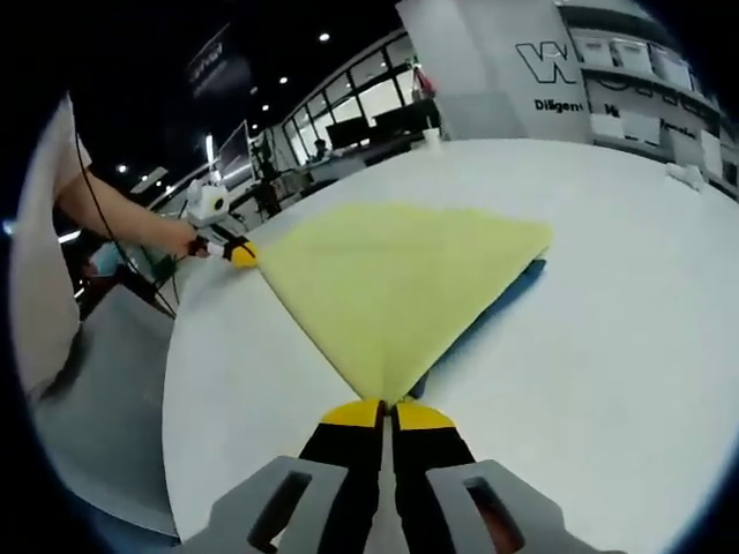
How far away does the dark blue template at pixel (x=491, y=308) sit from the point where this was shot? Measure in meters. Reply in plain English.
Somewhere near 0.15 metres.
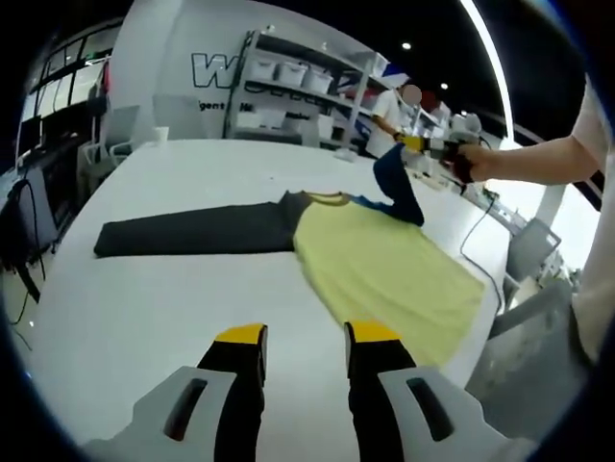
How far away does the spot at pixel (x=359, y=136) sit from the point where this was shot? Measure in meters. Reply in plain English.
Somewhere near 3.33 metres.
